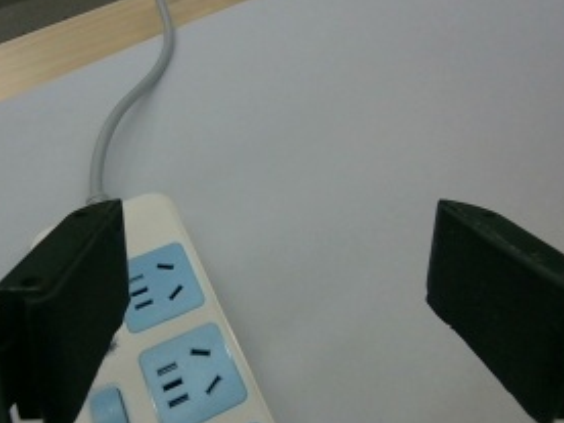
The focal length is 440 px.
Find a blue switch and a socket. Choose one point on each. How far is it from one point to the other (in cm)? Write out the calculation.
Blue switch: at (107, 401), depth: about 16.6 cm
Socket: at (197, 387), depth: about 16.9 cm
Difference across the image: about 3.4 cm
Depth difference = 16.9 - 16.6 = 0.3 cm
Distance = sqrt(difference across the image^2 + depth difference^2) = sqrt(3.4^2 + 0.3^2) = 3.4 cm
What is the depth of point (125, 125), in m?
0.295
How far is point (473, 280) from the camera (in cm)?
8.6
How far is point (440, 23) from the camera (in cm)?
38.2
